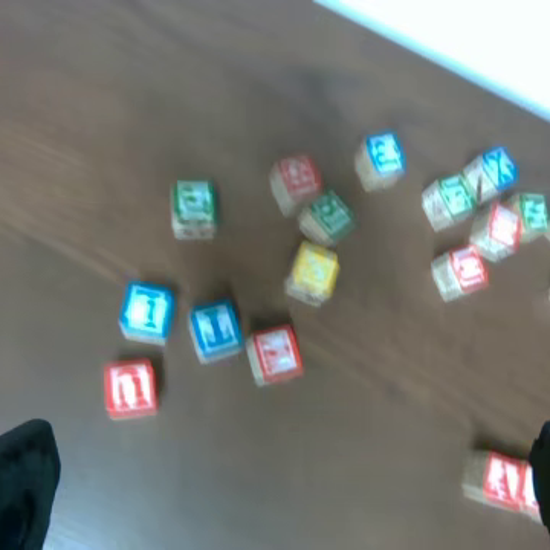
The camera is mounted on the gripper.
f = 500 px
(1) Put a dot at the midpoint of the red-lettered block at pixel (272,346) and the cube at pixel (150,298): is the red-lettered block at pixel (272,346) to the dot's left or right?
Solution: right
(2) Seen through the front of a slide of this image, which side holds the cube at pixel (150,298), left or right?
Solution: left
